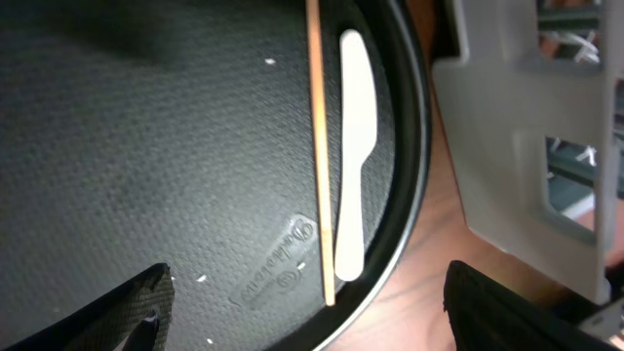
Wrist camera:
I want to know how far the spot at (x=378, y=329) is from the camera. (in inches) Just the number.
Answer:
11.5
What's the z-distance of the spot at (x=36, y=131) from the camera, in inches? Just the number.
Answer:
6.2
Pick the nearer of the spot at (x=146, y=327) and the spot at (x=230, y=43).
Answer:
spot at (x=146, y=327)
